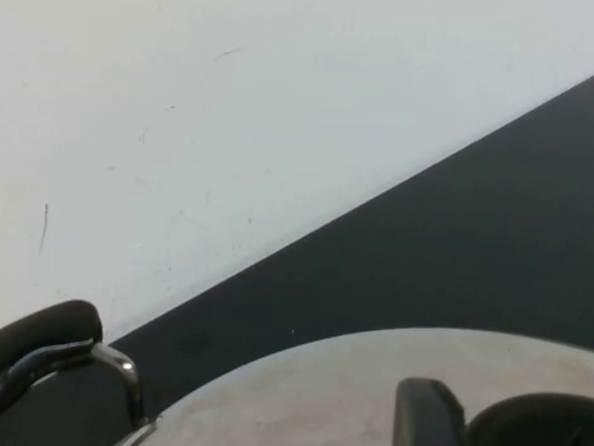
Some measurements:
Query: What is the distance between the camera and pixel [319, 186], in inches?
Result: 21.5 inches.
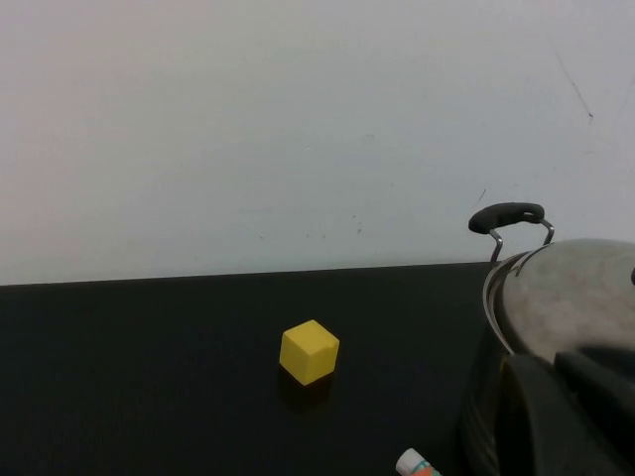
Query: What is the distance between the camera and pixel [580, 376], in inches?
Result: 3.9 inches.
